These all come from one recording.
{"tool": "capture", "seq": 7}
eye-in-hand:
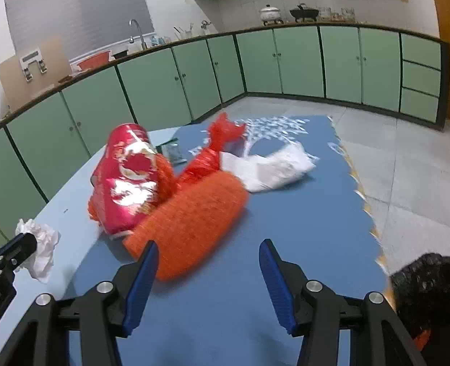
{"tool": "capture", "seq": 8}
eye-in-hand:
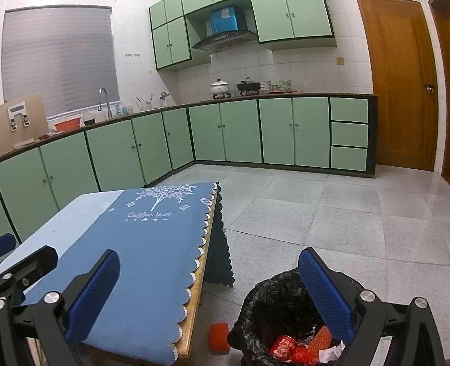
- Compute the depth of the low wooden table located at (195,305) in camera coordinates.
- 11.8 inches
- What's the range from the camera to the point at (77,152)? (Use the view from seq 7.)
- 49.7 inches
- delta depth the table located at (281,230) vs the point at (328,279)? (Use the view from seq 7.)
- 2.2 inches
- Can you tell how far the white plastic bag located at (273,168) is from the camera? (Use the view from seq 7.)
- 10.5 inches
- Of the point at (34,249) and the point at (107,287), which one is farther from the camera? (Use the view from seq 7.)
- the point at (34,249)
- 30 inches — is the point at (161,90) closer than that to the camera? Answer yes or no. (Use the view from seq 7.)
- no
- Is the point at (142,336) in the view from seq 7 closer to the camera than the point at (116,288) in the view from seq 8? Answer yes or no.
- yes
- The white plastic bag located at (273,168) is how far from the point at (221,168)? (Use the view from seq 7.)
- 2.5 inches
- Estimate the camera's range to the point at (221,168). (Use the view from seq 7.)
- 10.5 inches
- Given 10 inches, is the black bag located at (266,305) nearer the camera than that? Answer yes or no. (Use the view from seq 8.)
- no
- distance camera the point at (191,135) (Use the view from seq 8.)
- 108.9 inches
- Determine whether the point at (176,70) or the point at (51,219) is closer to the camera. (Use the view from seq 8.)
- the point at (51,219)
